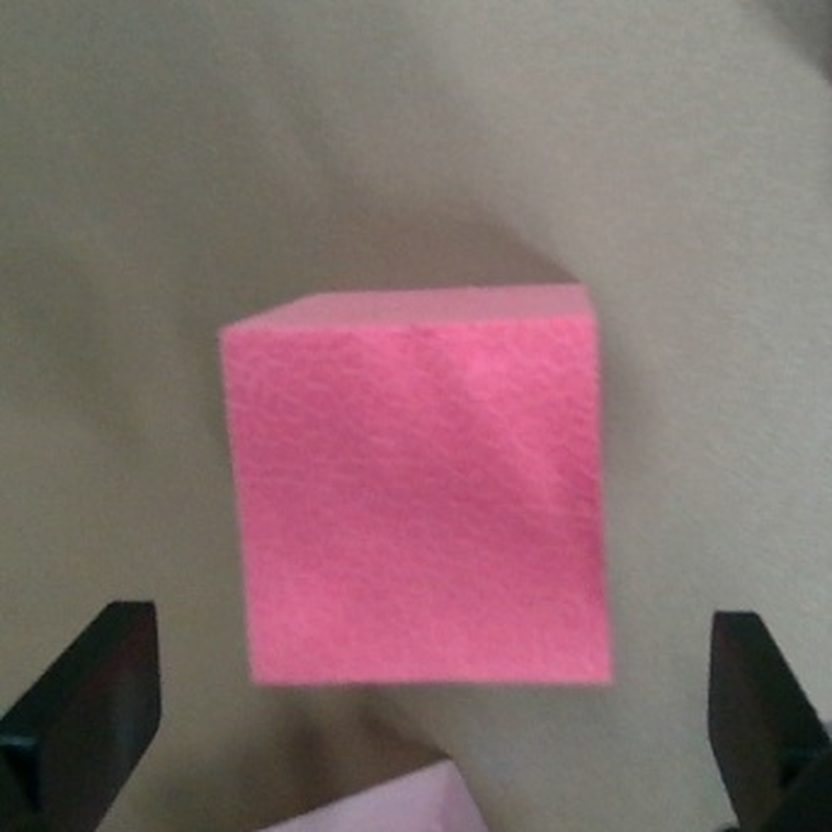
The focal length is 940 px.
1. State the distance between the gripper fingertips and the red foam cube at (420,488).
3.7 cm
